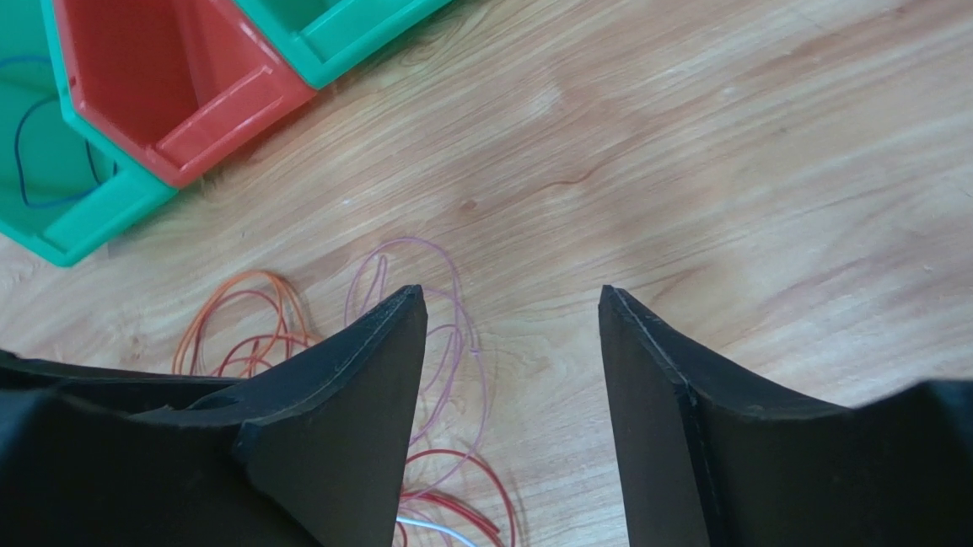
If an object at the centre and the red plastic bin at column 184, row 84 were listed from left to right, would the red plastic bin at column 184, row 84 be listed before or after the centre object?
before

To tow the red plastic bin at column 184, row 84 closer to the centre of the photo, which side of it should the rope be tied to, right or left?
right

